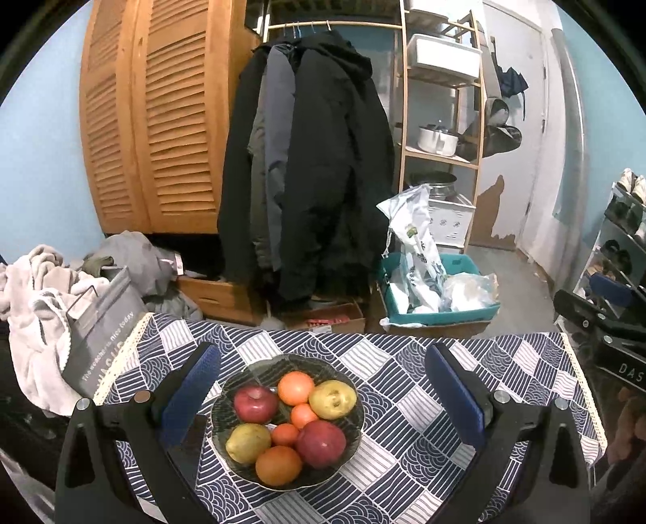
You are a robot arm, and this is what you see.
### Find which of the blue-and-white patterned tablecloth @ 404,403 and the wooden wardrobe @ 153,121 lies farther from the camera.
The wooden wardrobe

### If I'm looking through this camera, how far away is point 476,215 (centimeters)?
152.5 centimetres

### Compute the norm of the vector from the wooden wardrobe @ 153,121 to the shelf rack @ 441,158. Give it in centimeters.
95.0 centimetres

